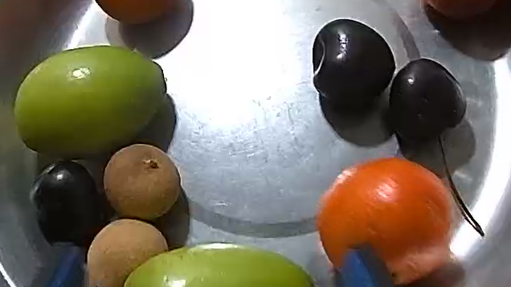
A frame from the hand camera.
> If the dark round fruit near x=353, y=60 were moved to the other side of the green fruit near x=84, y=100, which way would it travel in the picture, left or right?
Left
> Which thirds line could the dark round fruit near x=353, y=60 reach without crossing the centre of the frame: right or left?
Right
